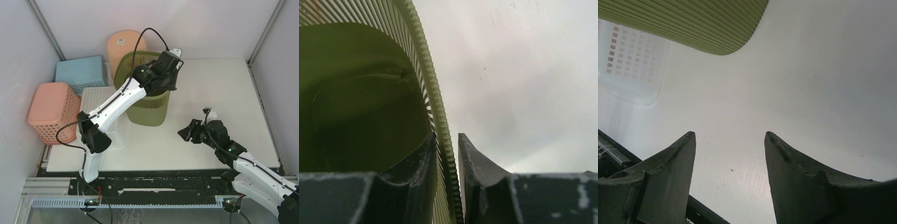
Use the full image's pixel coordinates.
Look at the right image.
> How far ahead, along the approach direction, is the white basket at pixel [621, 60] from the gripper fingers?
21.4 centimeters.
> How far left/right must the TCP travel to sit in line with the white basket at pixel [621, 60]?
Left: 19.5 centimeters.
